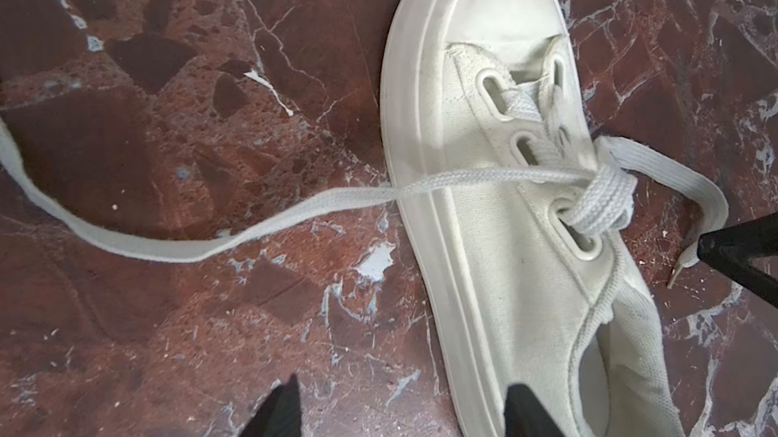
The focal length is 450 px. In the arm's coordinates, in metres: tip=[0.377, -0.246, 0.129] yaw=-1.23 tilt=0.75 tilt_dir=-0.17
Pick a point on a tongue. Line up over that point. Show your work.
Tongue: at (631, 314)
Going straight down, the gripper lands at: (287, 320)
Gap right in the image ~ 0.122 m
Gap up in the image ~ 0.004 m
Image right, in the arm's axes = (cos(yaw), sin(yaw)) = (cos(-1.23), sin(-1.23)) = (0.334, -0.942)
Image up, in the arm's axes = (-sin(yaw), cos(yaw)) = (0.942, 0.334)
Move = gap right * image right + gap up * image up = 0.122 * (0.334, -0.942) + 0.004 * (0.942, 0.334) = (0.045, -0.114) m
Goal = tip + move = (0.377, -0.246) + (0.045, -0.114) = (0.422, -0.360) m
Distance to move = sqrt(0.045**2 + (-0.114)**2) = 0.123 m
Lined up before moving (within 0.02 m)? 0.123 >= 0.02, so no
